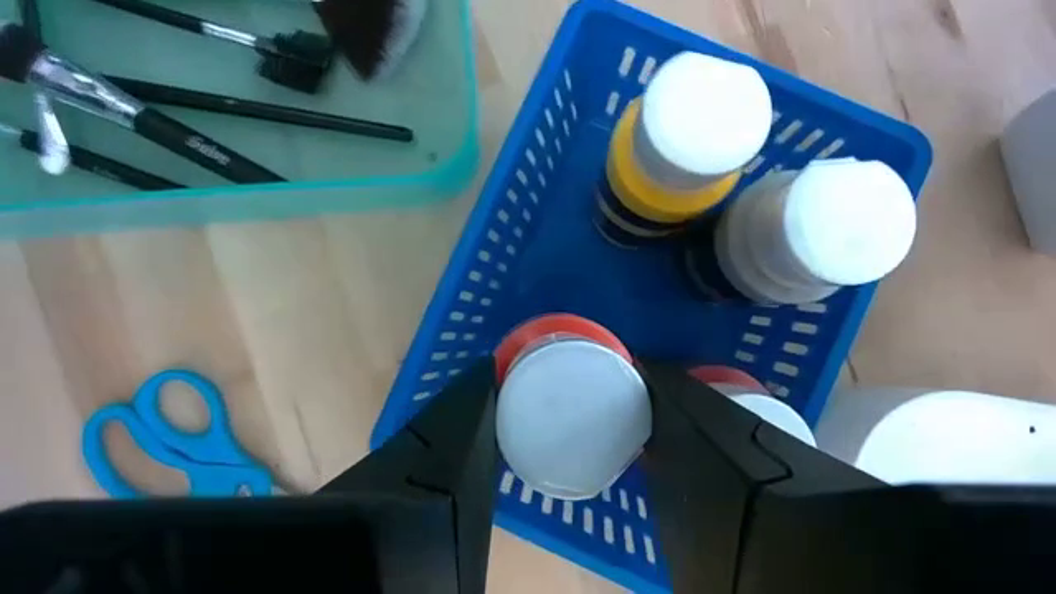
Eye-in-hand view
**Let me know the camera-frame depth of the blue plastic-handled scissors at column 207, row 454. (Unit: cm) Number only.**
21.1

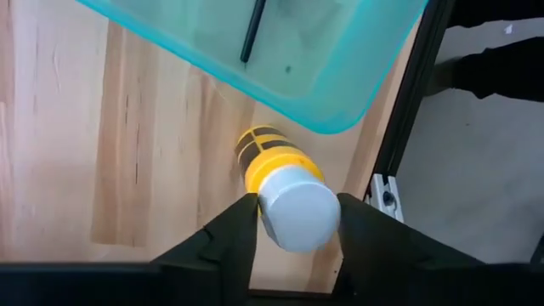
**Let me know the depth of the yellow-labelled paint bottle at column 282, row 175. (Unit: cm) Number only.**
10.5

